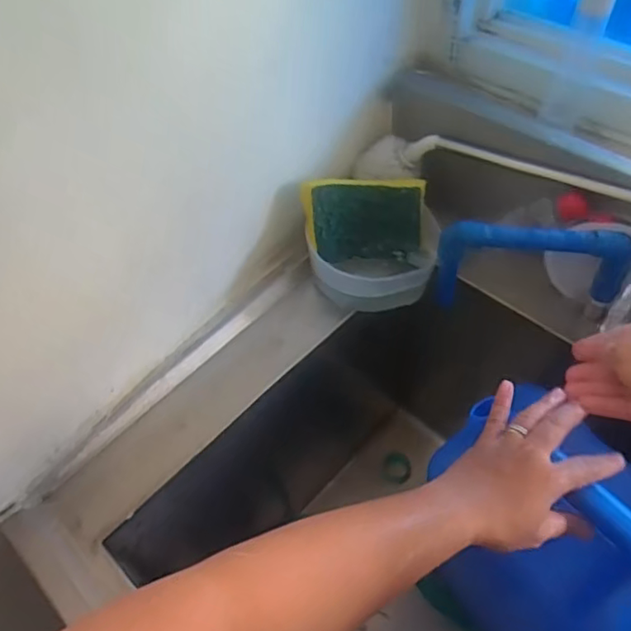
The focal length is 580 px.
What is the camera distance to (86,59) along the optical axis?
1.318 ft

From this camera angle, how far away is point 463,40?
0.666 meters

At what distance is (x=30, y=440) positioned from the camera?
51.1 cm

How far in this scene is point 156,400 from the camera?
23.15 inches

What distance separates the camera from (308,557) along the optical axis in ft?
1.125

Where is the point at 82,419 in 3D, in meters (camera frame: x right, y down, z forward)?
(-0.221, 0.098, 0.547)

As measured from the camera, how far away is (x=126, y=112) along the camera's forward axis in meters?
0.453

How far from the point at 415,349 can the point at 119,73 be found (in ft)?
2.092

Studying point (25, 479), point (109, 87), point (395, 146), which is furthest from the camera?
point (395, 146)

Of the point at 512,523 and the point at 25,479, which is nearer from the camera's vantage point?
the point at 512,523

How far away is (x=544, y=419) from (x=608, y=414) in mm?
69

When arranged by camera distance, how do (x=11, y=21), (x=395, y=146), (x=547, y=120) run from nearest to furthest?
(x=11, y=21), (x=547, y=120), (x=395, y=146)

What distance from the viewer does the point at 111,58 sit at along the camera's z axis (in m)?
0.423

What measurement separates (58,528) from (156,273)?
0.809ft

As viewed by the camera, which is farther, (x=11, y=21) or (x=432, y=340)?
(x=432, y=340)

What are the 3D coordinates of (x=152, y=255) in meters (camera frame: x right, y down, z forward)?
(-0.152, -0.056, 0.539)

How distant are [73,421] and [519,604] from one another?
1.489 feet

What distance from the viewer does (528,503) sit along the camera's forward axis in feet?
1.432

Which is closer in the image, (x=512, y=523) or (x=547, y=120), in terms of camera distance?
(x=512, y=523)

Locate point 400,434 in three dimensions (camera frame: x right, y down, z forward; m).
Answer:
(0.143, 0.202, 0.975)

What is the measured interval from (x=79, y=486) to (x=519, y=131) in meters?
0.564

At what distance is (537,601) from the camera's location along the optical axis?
1.663ft

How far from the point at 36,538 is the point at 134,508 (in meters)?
0.086
